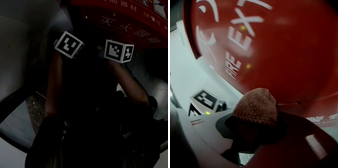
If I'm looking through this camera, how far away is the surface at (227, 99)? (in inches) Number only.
13

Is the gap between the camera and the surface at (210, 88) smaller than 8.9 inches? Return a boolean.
False

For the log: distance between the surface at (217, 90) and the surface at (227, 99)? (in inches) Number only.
4

